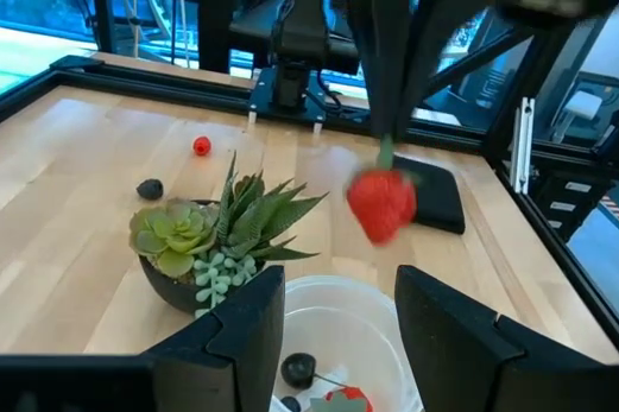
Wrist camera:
Operator: gripper cam: up or down to line up with the dark pot at pixel <170, 289>? Tell me briefly.
Robot: Camera frame says down.
Operator: What up/down adjustment of the end effector, in its own frame, centers it on the dark berry at pixel <298, 368>? Tell me briefly.
Robot: 0.140 m down.
Operator: Is the dark berry at pixel <298, 368> found on the right side of the jaws from the camera's view? True or false?
Robot: False.
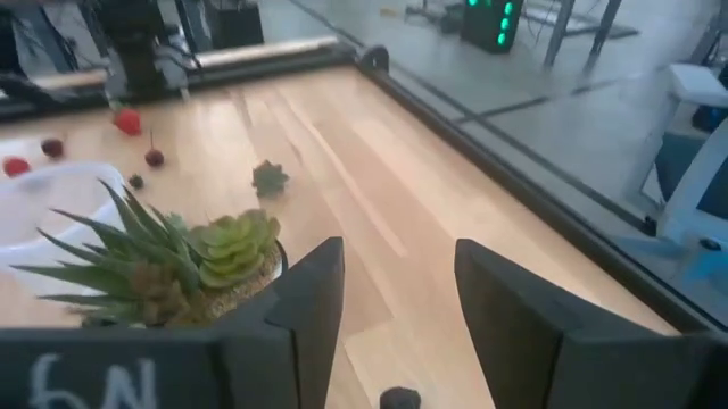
Operator: Is the plant at pixel <183, 260> found on the right side of the jaws from the camera's view? True or false?
Robot: False.
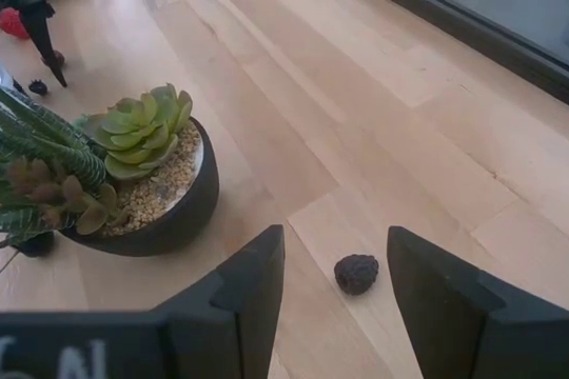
Operator: Is the dark berry found on the right side of the jaws from the camera's view? True or false?
Robot: True.
